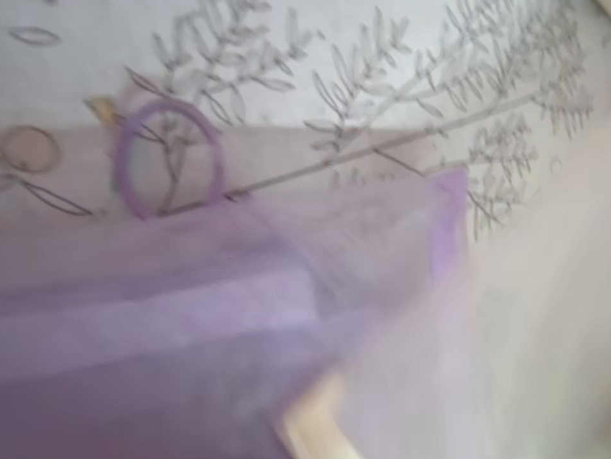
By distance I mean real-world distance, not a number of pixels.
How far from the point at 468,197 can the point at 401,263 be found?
0.032m

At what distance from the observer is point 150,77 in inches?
3.96

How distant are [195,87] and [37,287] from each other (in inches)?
1.97

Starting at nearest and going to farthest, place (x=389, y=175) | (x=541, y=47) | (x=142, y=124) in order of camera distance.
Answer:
(x=142, y=124) → (x=389, y=175) → (x=541, y=47)

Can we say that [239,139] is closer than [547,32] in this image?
Yes

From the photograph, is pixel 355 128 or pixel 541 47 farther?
pixel 541 47

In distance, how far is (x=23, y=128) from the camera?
0.092m

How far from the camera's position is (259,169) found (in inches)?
4.30

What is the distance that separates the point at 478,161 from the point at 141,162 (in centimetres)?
9.7

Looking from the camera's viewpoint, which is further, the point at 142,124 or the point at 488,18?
the point at 488,18

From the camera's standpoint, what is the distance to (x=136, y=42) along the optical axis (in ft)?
0.328

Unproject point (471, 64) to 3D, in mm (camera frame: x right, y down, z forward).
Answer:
(52, -47, 134)

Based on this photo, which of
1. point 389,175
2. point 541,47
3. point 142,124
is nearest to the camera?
point 142,124

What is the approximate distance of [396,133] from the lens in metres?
0.124

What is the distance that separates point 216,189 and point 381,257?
1.87 inches

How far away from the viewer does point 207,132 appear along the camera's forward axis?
105 mm

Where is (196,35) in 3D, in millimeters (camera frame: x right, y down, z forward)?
(-22, -38, 104)

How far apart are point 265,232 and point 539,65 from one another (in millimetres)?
111

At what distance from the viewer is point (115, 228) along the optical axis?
9.8 centimetres

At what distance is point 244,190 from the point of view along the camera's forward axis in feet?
0.354

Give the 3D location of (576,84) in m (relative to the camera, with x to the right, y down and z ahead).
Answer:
(0.100, -0.050, 0.154)

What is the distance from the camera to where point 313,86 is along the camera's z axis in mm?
114

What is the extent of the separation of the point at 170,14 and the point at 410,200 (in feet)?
0.232
